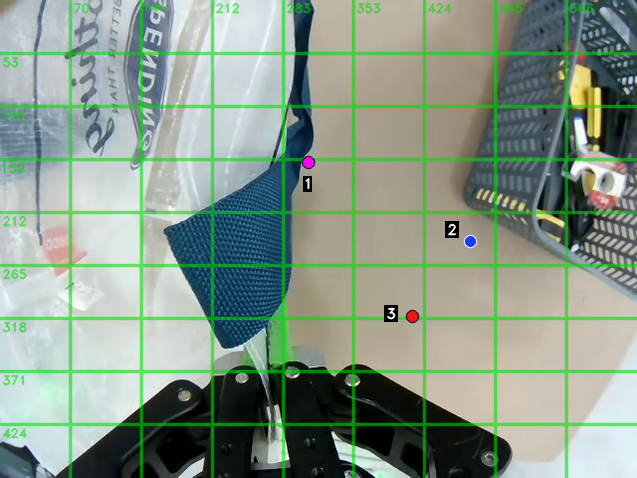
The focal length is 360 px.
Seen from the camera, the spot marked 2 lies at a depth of 37.7 centimeters.
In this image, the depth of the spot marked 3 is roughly 39.1 centimeters.
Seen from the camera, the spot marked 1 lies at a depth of 35.0 centimeters.
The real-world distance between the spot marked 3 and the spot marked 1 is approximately 20.3 centimeters.
